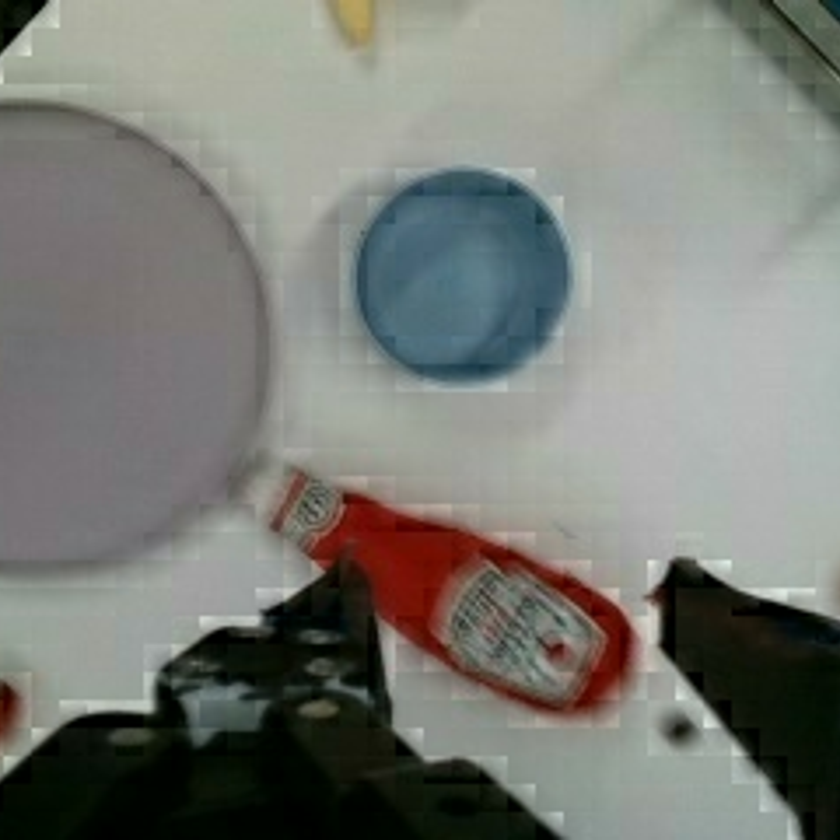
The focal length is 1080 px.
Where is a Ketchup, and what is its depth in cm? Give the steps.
Position in the image: (526, 631)
Endpoints: (250, 491), (619, 676)
Span in the image = sqrt((619 - 250)^2 + (676 - 491)^2) = 413 px
Physical span ≈ 20.8 cm
Distance from the camera = focal length * physical span / span in the image = 1080 * 20.8 / 413 = 54.4 cm
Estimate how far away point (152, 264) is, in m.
0.577
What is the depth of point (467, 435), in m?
0.584
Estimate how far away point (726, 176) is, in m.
0.590
